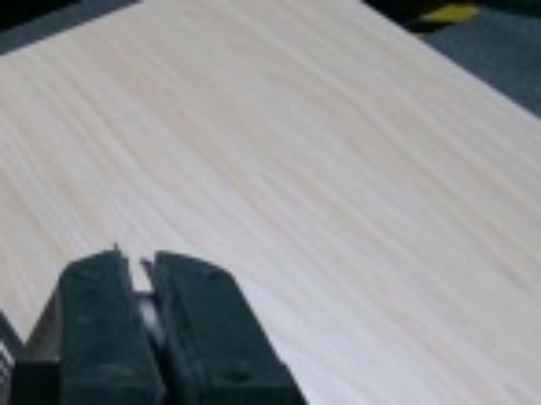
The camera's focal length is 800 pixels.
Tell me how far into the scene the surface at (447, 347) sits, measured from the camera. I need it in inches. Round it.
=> 17in
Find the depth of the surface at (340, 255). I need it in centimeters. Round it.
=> 47cm
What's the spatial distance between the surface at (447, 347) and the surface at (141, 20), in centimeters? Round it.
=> 33cm
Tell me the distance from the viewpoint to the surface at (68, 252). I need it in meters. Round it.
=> 0.45m
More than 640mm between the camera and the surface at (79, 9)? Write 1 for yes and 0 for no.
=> 1
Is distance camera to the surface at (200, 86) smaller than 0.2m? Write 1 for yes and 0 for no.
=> 0
